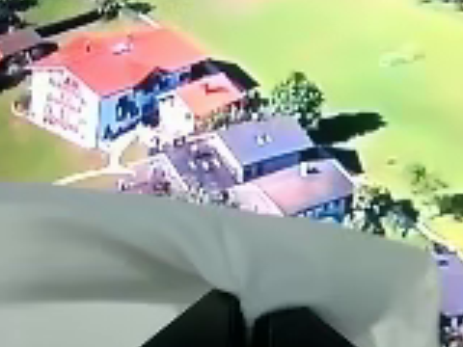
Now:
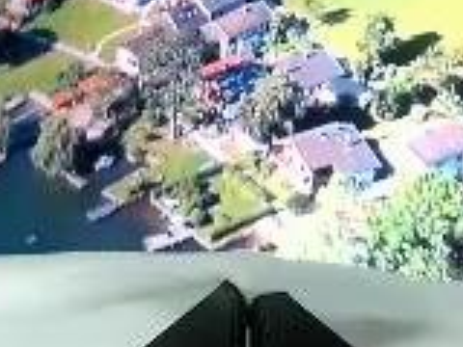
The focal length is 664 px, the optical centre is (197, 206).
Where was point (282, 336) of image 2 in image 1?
on the gripper
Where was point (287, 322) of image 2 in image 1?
on the gripper
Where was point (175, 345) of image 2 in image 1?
on the gripper
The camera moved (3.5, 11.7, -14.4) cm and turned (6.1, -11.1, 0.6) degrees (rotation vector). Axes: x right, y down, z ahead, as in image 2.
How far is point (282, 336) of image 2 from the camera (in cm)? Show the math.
In image 1: it moves with the camera, so can't triangulate
Depth by eye ≈ 13.8 cm
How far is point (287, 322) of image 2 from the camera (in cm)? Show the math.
In image 1: it moves with the camera, so can't triangulate
Depth by eye ≈ 14.3 cm
